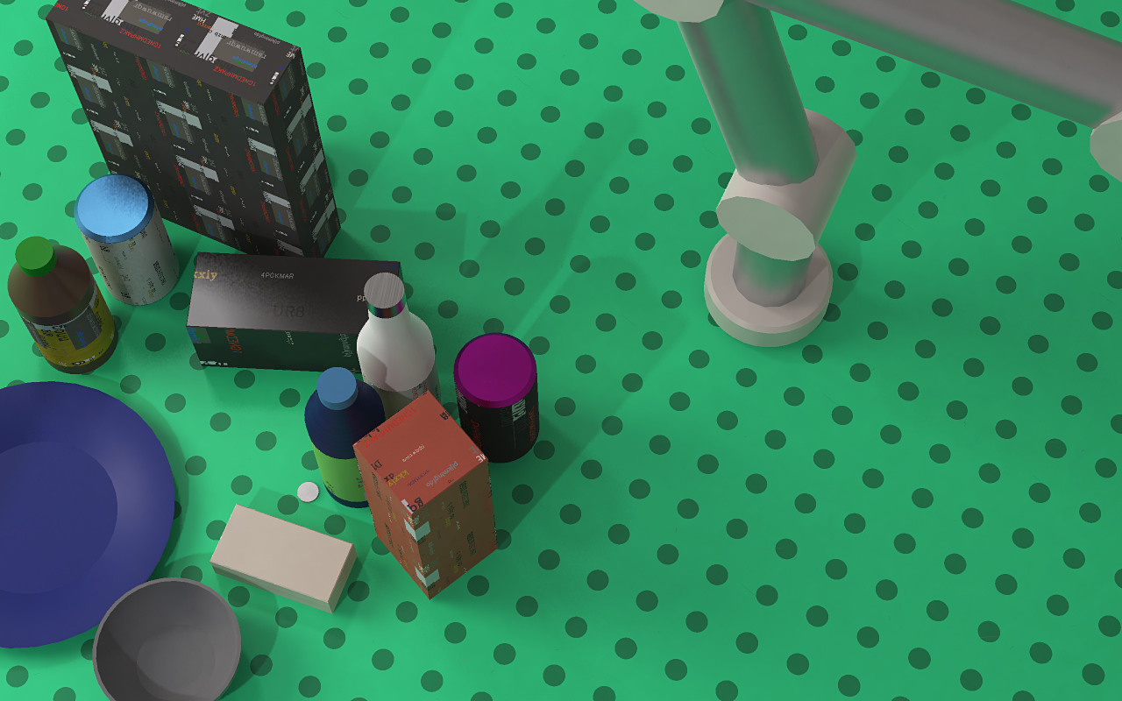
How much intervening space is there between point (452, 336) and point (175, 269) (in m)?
0.249

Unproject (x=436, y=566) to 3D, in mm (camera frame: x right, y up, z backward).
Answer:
(-97, -170, -1546)

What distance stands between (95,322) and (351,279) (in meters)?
0.215

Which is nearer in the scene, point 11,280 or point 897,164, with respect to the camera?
point 11,280

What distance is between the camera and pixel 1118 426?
165.8 centimetres

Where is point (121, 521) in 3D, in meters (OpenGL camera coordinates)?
(-0.363, -0.141, -1.623)

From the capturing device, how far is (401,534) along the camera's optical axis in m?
1.512

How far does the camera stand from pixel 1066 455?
5.405ft

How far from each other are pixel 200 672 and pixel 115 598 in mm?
92

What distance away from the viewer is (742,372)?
1683 mm

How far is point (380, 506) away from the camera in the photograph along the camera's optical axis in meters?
1.510

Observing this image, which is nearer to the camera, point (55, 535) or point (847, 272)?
point (55, 535)

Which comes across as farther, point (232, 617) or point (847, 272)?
point (847, 272)

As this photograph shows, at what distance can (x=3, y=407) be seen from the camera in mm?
1659

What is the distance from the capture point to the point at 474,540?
1560mm

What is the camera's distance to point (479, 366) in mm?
1552

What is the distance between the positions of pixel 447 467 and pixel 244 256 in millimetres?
323
